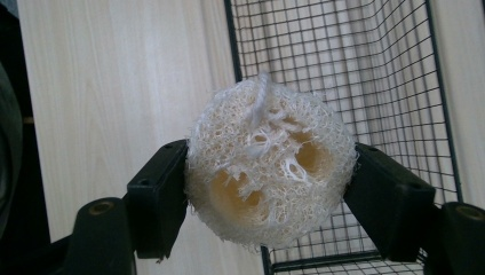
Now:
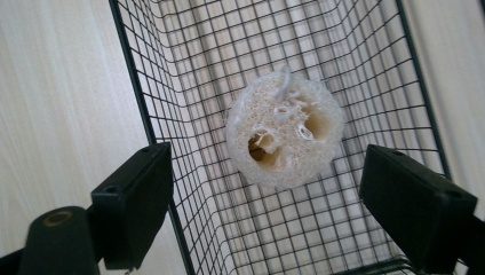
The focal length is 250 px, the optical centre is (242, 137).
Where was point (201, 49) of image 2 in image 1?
[267, 59]
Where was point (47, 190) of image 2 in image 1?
[127, 154]
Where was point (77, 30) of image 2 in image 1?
[169, 30]
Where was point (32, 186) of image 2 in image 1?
[116, 149]
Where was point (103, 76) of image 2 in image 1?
[185, 69]
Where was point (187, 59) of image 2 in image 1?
[254, 64]
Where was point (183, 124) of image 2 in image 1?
hidden
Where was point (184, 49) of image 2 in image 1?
[253, 57]
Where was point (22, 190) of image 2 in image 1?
[107, 152]
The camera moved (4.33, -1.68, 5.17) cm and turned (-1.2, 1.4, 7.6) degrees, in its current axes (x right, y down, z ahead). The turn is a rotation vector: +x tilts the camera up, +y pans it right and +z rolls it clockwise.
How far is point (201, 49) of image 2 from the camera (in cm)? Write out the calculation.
In image 1: (267, 59)
Lens distortion: small
Corrected for the turn = (267, 59) rotated by (1.2, -1.4, -7.6) degrees = (250, 51)
Parallax in x = 250 − 201 = 49 px
Pixels from centre = 250 − 242 = 8 px
Depth = (focal length × move right − pixels from centre × move ahead) ÷ parallax = (250 × 4.33 − 8 × 5.17) ÷ 49 = (1082.5 − 41.36) ÷ 49 = 1041.14 ÷ 49 = 21.2 cm
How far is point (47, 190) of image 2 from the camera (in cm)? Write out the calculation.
In image 1: (127, 154)
Lens distortion: small
Corrected for the turn = (127, 154) rotated by (1.2, -1.4, -7.6) degrees = (123, 165)
Parallax in x = 123 − 47 = 76 px
Pixels from centre = 123 − 242 = -119 px
Depth = (focal length × move right − pixels from centre × move ahead) ÷ parallax = (250 × 4.33 − (-119) × 5.17) ÷ 76 = (1082.5 − (-615.23)) ÷ 76 = 1697.73 ÷ 76 = 22.3 cm
